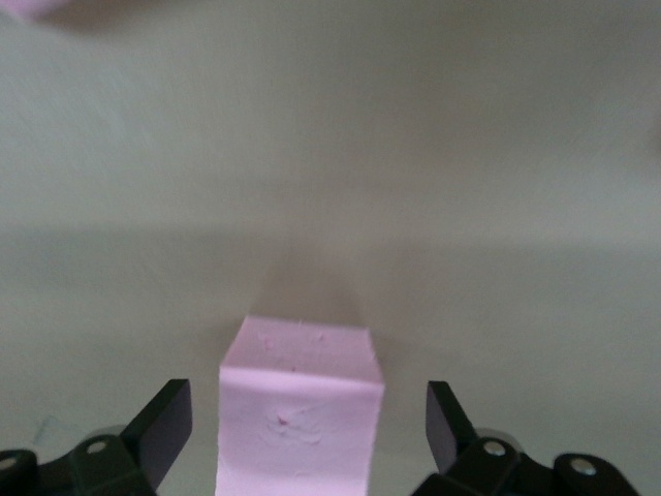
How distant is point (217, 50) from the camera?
0.18 metres

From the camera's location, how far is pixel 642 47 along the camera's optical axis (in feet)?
0.62

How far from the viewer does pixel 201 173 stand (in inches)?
7.57

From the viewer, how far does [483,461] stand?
99 mm

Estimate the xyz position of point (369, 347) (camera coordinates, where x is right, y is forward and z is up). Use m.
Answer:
(0.016, 0.186, -0.044)

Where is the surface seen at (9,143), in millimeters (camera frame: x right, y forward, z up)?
(-153, 188, 52)

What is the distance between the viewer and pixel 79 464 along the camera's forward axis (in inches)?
3.85

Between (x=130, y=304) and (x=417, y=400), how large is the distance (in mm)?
158

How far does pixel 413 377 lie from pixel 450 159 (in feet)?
0.37

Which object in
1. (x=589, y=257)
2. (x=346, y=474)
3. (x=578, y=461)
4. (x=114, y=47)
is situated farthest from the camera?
(x=589, y=257)

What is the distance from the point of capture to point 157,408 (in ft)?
0.42

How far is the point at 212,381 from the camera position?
20.9cm

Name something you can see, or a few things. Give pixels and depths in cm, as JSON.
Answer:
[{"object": "pink cube", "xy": [301, 414], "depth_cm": 14.5}]

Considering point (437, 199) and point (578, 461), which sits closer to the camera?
point (578, 461)

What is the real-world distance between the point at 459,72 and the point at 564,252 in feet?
0.34

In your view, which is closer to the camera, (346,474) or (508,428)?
(346,474)

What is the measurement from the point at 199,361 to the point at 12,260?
0.10 metres

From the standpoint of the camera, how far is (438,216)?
0.20m
